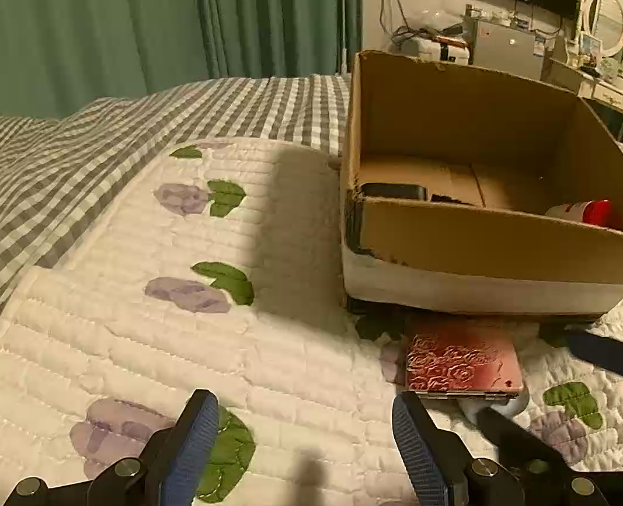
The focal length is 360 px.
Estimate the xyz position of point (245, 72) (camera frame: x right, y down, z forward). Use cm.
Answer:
(-40.0, -114.9, 203.9)

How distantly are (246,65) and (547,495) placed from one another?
2.356m

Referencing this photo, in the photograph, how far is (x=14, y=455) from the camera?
8.5 cm

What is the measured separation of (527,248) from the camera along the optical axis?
166 mm

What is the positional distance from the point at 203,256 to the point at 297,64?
2.100 m

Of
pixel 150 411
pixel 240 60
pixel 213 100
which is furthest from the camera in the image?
pixel 240 60

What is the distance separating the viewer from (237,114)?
40.1cm

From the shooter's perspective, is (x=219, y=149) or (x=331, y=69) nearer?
(x=219, y=149)

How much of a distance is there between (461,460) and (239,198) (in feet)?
0.808

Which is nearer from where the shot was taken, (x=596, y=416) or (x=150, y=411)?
(x=150, y=411)

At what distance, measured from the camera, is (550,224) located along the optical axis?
0.153 m

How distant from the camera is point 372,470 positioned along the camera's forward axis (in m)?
0.149

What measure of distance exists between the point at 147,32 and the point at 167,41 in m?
0.202

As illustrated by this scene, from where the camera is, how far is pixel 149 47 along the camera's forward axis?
1.290 metres

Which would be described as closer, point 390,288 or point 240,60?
point 390,288

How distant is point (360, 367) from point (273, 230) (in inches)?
4.71

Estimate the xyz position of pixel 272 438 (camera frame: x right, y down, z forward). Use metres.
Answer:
(-0.017, 0.082, 0.144)

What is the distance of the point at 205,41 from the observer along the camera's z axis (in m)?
1.839

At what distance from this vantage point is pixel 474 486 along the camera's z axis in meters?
0.063

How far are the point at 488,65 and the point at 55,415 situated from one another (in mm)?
1965

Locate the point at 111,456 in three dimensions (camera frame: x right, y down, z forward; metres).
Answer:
(-0.077, 0.075, 0.105)

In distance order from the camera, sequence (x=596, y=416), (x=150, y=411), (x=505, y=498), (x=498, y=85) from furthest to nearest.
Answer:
(x=498, y=85)
(x=596, y=416)
(x=150, y=411)
(x=505, y=498)

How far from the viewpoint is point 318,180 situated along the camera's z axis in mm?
303
